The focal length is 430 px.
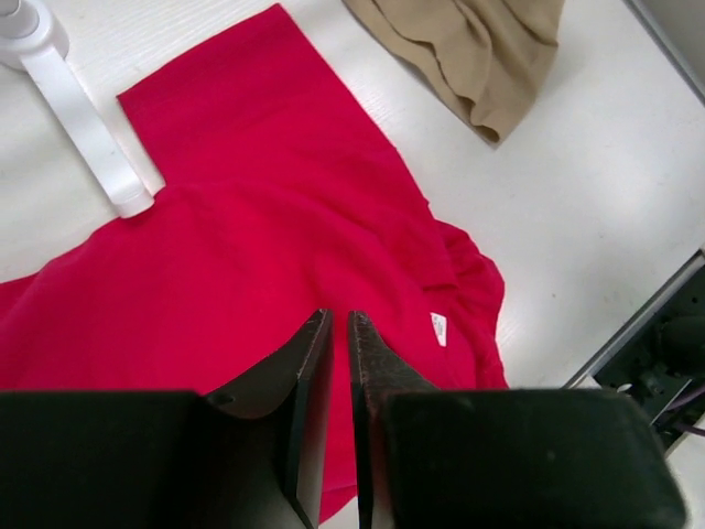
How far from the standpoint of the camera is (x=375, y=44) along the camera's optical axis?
0.438m

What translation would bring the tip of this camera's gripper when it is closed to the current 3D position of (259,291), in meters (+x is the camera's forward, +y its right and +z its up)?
(0.222, -0.077, -0.002)

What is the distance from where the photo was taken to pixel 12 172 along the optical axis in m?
0.358

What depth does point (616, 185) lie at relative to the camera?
0.469 meters

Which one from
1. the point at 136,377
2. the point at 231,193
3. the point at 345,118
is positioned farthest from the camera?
the point at 345,118

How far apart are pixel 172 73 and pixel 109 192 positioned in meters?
0.128

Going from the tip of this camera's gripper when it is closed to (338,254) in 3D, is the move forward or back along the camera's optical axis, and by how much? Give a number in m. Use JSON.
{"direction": "forward", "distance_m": 0.216}

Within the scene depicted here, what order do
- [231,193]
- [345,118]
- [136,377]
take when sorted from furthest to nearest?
[345,118], [231,193], [136,377]

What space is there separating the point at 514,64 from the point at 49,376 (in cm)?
50.8

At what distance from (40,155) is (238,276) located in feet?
0.646

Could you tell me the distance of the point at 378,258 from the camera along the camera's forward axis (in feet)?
1.167

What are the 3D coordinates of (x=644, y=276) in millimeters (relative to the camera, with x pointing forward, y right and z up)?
(461, 312, -6)

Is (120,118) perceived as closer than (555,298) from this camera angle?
Yes

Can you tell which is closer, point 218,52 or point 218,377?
point 218,377

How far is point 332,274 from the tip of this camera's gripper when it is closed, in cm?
21.7

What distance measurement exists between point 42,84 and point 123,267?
16.6 cm

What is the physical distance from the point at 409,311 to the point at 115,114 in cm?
31.1

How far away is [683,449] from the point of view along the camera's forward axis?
0.441 meters

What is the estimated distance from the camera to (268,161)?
396 mm

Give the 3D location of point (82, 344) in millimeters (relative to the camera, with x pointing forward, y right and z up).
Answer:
(330, -212, -57)

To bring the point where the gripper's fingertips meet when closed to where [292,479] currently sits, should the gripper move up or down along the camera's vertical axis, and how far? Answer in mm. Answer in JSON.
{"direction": "down", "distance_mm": 18}

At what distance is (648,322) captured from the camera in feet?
1.472

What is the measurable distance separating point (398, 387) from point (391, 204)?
1.092ft

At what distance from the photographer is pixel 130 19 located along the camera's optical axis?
1.294ft

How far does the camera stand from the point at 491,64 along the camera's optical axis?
450 mm

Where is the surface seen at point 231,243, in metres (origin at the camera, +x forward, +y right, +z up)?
(0.373, -0.107, 0.024)

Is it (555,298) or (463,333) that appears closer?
(463,333)
